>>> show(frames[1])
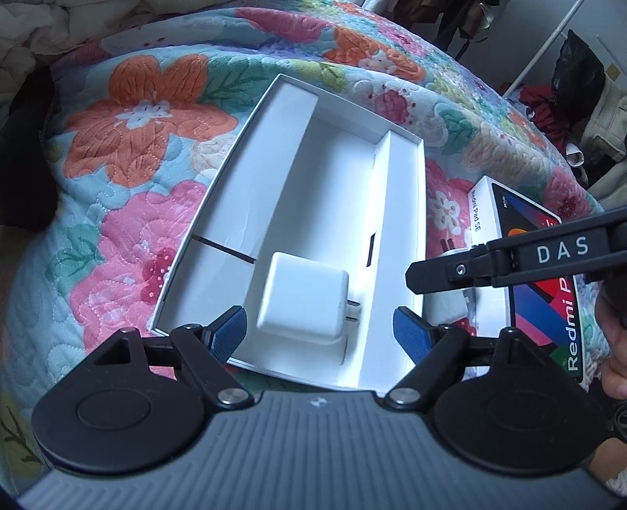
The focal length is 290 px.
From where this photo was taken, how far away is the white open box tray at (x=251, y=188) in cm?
roughly 19.9 cm

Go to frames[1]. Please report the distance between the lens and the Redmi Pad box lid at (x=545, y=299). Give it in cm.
roughly 25.3 cm

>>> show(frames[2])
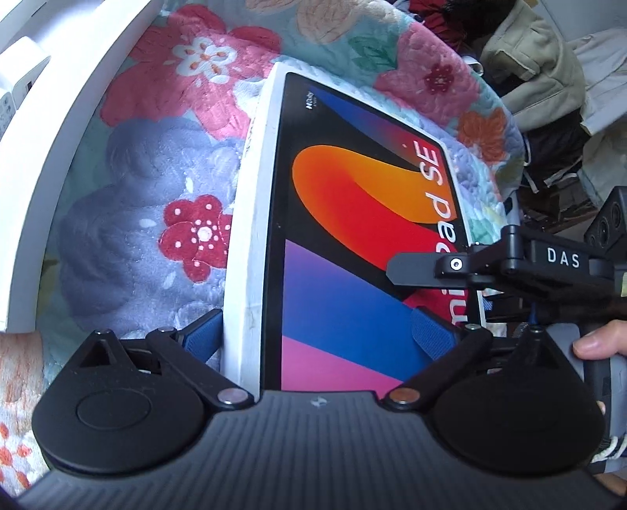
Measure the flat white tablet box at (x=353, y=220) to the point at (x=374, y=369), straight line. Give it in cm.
roughly 7.9 cm

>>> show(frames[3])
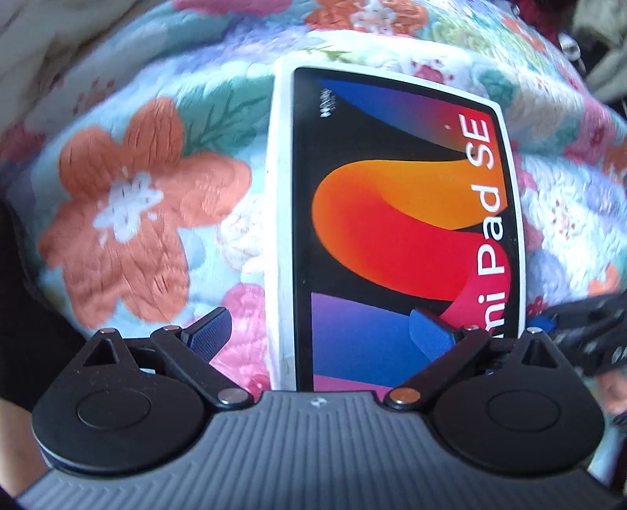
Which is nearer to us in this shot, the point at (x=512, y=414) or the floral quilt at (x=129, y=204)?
the point at (x=512, y=414)

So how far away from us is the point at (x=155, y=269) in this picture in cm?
roughly 17.5 cm

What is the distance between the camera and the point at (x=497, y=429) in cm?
roughly 4.2 cm

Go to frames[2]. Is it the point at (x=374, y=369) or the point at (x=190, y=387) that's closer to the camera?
the point at (x=190, y=387)

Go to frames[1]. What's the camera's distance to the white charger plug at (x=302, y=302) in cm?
roughly 17.9 cm

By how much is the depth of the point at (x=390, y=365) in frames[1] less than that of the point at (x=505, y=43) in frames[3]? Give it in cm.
20.1 cm

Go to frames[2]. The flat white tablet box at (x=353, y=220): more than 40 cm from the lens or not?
nope

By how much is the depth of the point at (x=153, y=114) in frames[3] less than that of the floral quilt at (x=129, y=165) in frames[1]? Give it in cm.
4.1 cm

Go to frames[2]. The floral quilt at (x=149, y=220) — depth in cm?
roughly 13.6 cm

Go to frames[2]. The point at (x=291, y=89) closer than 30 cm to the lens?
yep

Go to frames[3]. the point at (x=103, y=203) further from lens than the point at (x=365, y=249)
yep

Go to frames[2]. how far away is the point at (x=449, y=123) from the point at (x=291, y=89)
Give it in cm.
roughly 28.7 cm

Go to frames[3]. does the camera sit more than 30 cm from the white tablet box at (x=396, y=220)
nope

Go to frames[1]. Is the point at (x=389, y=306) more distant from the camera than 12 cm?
yep

